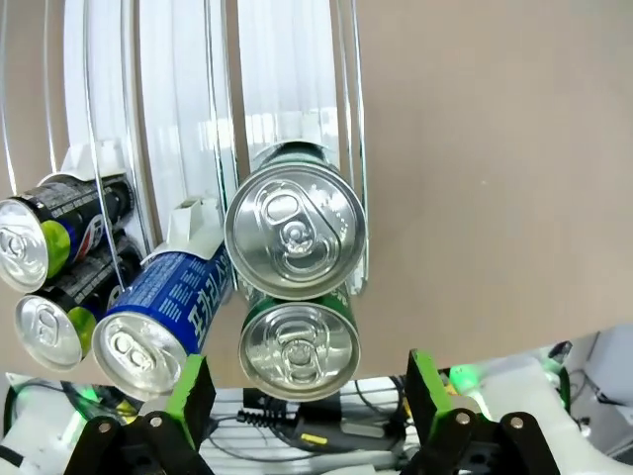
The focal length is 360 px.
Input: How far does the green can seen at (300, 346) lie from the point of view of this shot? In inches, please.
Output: I'd say 5.6in.
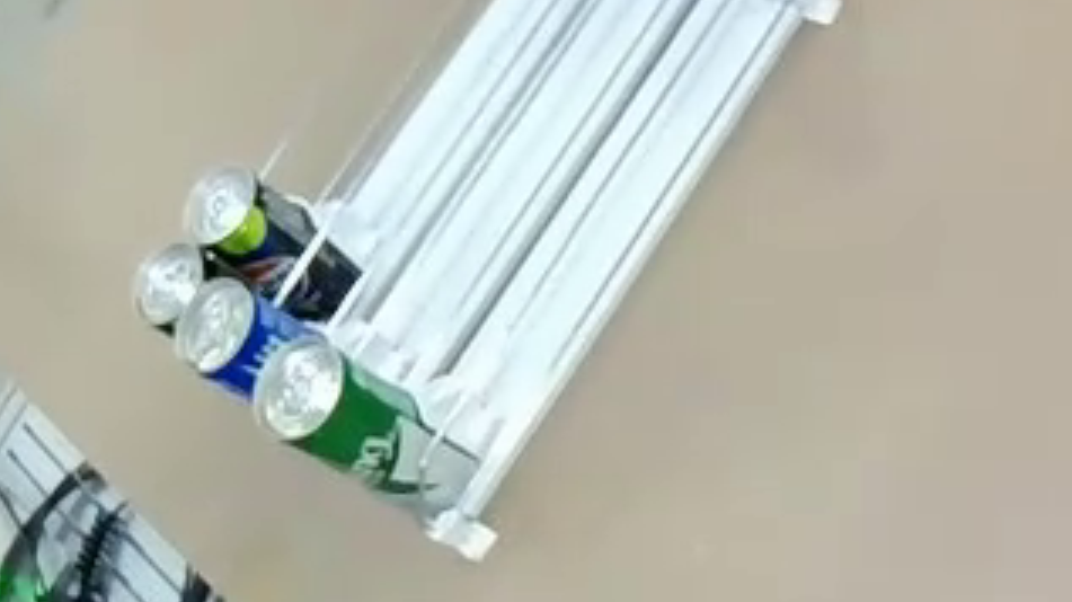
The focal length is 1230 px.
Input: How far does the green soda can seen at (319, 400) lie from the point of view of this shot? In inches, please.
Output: I'd say 22.4in.
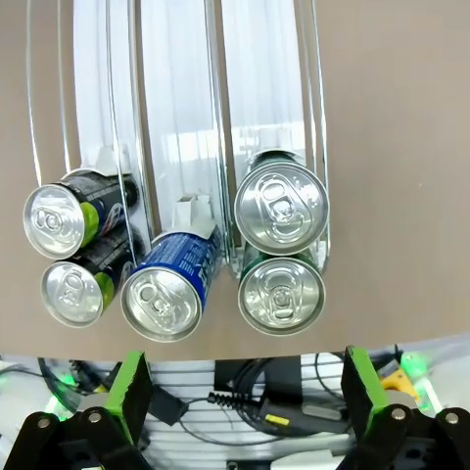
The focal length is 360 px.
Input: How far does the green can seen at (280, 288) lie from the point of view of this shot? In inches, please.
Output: I'd say 8.0in.
